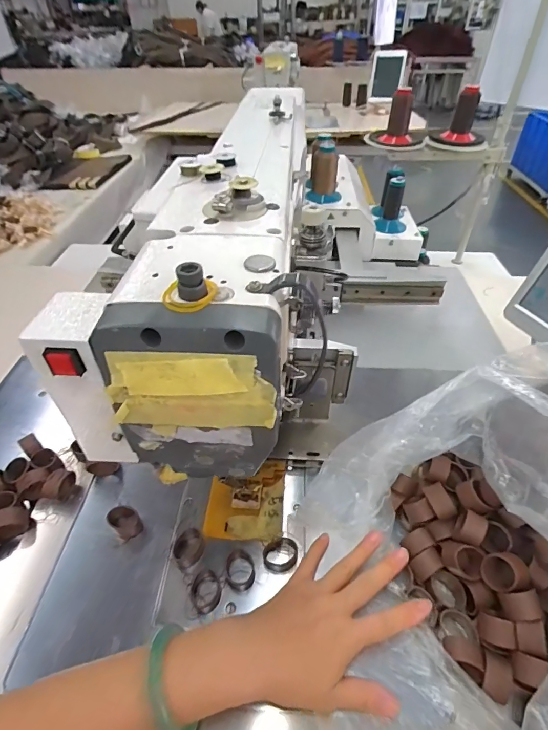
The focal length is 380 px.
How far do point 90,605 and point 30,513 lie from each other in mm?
115

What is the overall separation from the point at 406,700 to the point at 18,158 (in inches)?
69.43

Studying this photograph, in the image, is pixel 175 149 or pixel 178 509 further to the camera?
pixel 175 149

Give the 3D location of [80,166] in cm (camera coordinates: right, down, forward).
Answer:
(-82.5, -84.5, 162.9)

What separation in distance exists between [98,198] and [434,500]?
137.6cm

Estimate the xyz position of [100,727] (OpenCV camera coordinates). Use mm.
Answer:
(-111, 231, 244)

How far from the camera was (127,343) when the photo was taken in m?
0.22

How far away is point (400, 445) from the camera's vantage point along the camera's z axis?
0.34 m

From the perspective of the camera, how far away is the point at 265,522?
15.38 inches

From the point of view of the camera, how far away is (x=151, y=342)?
21.9 cm

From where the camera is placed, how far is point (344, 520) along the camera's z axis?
0.38 meters

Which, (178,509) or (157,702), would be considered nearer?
(157,702)

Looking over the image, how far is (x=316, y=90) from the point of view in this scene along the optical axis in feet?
6.80

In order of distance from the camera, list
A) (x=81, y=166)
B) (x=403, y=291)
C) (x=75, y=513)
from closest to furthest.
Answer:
(x=75, y=513)
(x=403, y=291)
(x=81, y=166)

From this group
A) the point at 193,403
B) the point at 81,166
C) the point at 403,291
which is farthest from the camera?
the point at 81,166

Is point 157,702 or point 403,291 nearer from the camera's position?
point 157,702

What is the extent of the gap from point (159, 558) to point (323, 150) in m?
0.70

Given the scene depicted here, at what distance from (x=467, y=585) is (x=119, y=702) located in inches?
10.95

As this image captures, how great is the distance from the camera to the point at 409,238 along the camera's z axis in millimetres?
756

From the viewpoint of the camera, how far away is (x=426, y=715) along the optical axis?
0.28 meters

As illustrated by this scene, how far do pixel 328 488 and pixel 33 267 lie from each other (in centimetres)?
102.8

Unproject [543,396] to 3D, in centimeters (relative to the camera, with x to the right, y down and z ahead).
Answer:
(19.1, 2.3, 27.1)

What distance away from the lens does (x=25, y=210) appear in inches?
41.82
